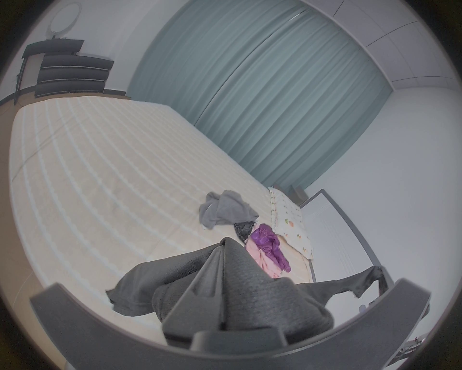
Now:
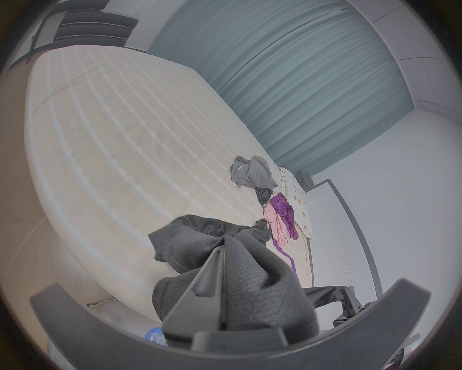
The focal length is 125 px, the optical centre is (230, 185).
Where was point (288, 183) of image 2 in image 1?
[278, 205]
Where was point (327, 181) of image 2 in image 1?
[321, 192]
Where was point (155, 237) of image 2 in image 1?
[113, 294]
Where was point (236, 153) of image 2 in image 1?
[209, 189]
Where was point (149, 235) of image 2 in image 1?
[107, 292]
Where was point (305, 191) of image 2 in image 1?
[300, 206]
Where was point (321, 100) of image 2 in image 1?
[297, 111]
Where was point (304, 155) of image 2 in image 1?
[293, 170]
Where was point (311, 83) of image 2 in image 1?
[284, 96]
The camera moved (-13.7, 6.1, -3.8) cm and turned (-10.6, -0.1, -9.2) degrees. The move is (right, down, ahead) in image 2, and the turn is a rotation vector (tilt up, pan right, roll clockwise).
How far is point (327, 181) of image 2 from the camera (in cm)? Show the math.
Match in image 1: (321, 192)
Lens distortion: too large to triangulate
Depth ≈ 125.8 cm
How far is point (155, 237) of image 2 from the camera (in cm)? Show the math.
Match in image 1: (113, 294)
Lens distortion: too large to triangulate
Depth ≈ 21.1 cm
